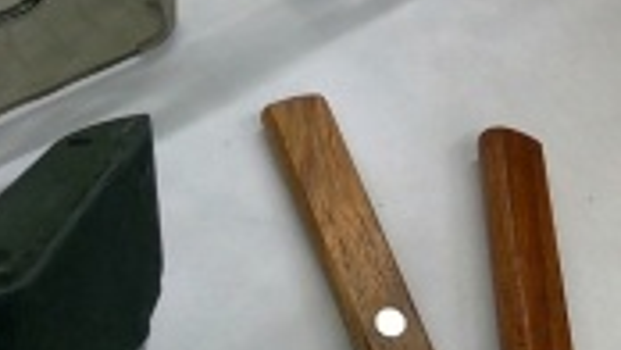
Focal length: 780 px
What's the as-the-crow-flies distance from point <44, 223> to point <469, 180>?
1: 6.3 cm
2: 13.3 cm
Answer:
2
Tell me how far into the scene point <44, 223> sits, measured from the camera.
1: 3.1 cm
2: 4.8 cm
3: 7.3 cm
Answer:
3
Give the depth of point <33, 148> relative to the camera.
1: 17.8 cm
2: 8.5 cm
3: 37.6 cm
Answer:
1
